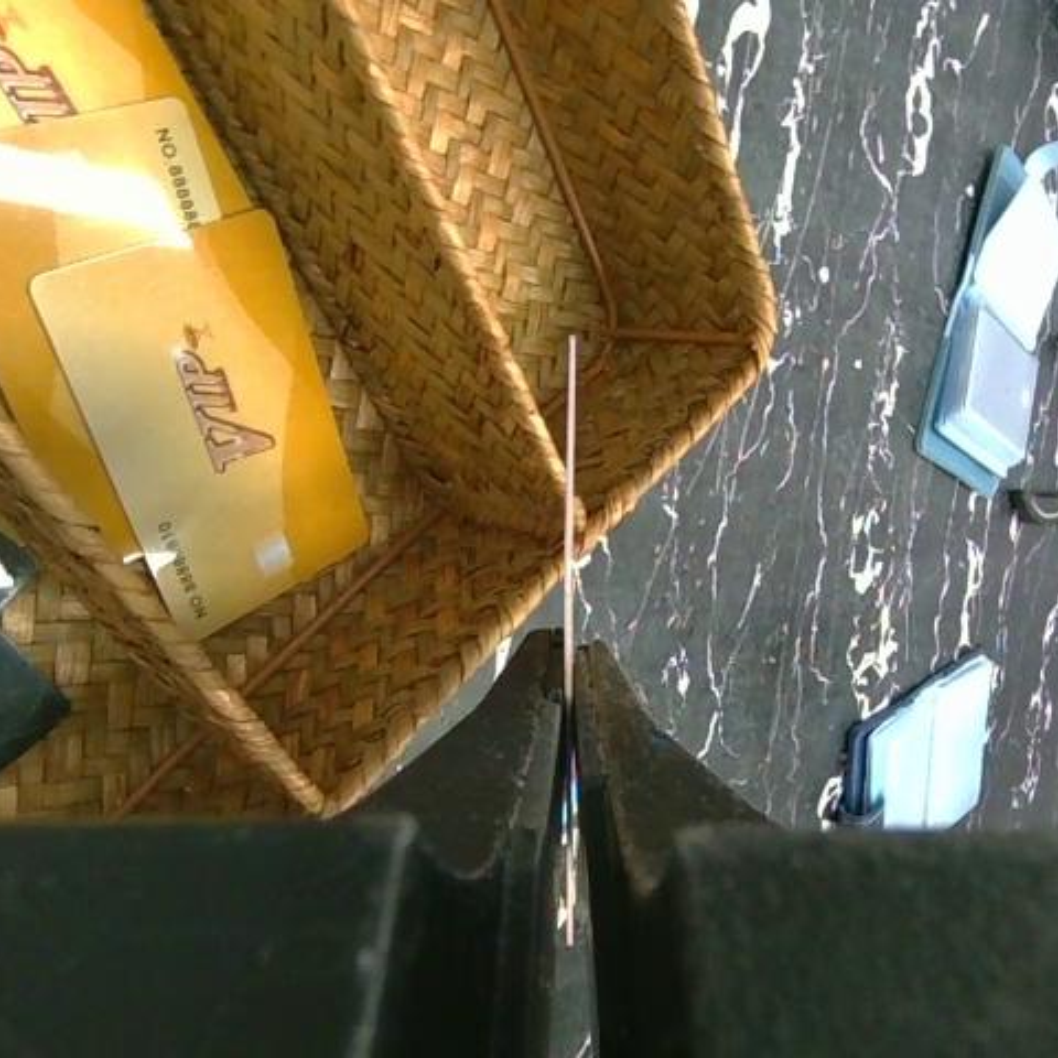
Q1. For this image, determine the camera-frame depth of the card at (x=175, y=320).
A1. approximately 0.198 meters

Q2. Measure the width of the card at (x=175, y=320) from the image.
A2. approximately 0.051 meters

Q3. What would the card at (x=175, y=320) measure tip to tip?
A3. approximately 0.083 meters

